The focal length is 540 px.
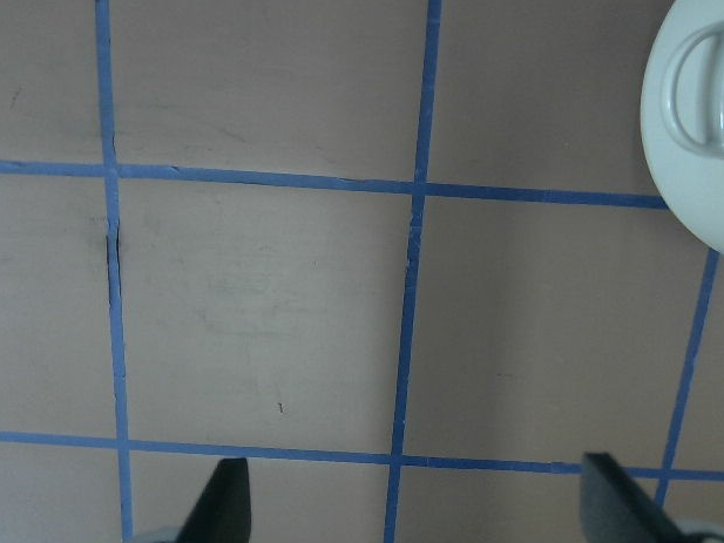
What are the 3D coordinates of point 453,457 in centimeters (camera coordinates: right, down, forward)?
(8.1, 16.5, 47.9)

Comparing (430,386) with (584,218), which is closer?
(584,218)

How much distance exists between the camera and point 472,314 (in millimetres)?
446

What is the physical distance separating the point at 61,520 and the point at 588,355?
19.51 inches

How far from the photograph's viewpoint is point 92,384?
0.468 meters

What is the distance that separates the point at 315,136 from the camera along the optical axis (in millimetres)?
414

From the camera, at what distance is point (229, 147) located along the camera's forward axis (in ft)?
1.370

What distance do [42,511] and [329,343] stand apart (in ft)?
1.031

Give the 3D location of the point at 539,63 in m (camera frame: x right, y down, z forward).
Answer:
(0.131, -0.154, 0.398)

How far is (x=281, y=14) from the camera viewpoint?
1.292 ft

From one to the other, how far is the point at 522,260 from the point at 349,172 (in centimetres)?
15.6

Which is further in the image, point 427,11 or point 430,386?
point 430,386

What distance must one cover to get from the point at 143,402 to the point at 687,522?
1.639 ft

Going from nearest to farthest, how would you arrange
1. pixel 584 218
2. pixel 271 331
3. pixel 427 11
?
pixel 427 11 → pixel 584 218 → pixel 271 331

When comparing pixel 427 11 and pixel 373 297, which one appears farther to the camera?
pixel 373 297

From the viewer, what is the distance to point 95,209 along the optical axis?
0.431 m

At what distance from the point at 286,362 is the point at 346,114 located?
209 millimetres

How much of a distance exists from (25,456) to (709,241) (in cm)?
58.8

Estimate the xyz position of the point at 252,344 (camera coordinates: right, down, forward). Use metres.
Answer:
(-0.091, 0.061, 0.457)

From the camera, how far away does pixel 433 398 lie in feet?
1.527

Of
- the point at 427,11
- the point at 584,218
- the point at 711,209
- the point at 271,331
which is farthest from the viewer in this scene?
the point at 271,331

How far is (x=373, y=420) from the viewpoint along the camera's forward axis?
47.1 centimetres

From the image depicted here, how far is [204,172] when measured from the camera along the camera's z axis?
0.423m
